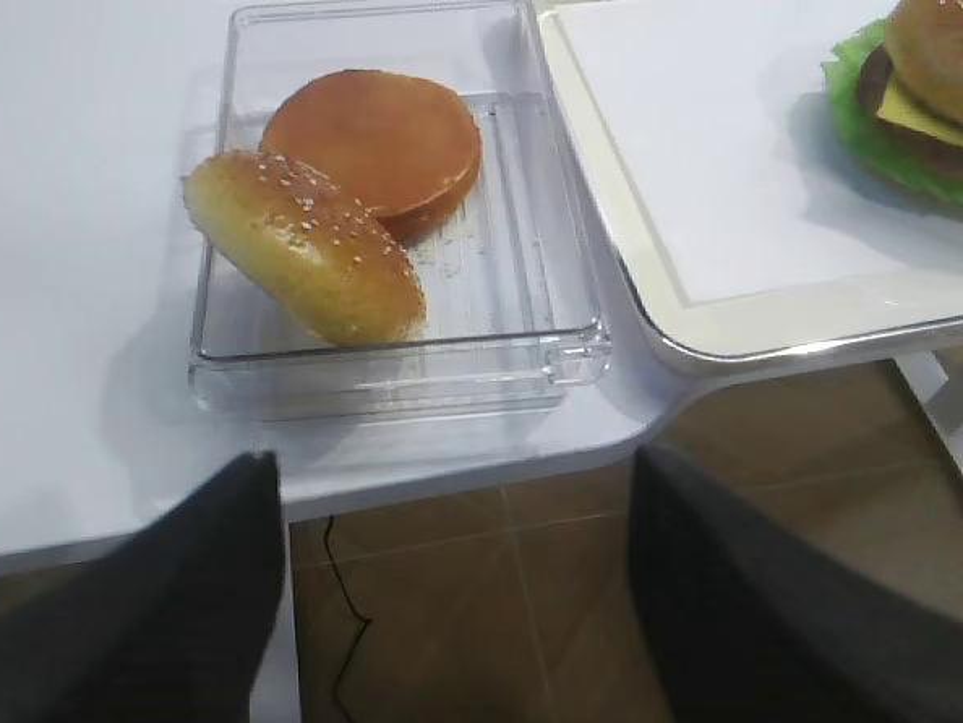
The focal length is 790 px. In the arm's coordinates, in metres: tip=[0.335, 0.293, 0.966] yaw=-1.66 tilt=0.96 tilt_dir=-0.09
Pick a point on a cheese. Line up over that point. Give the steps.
Cheese: at (900, 109)
Going straight down, the gripper lands at: (445, 706)
Offset right in the picture ≈ 0.178 m
Offset up in the picture ≈ 0.206 m
Picture right, in the arm's axes = (cos(yaw), sin(yaw)) = (cos(-1.66), sin(-1.66)) = (-0.089, -0.996)
Picture up, in the arm's axes = (-sin(yaw), cos(yaw)) = (0.996, -0.089)
Move = offset right · picture right + offset up · picture up = 0.178 · (-0.089, -0.996) + 0.206 · (0.996, -0.089) = (0.189, -0.196) m
Goal = tip + move = (0.335, 0.293) + (0.189, -0.196) = (0.524, 0.097) m
Distance to move = √(0.189² + (-0.196)²) = 0.272 m
Already lined up (within 0.02 m)? 0.272 ≥ 0.02, so no
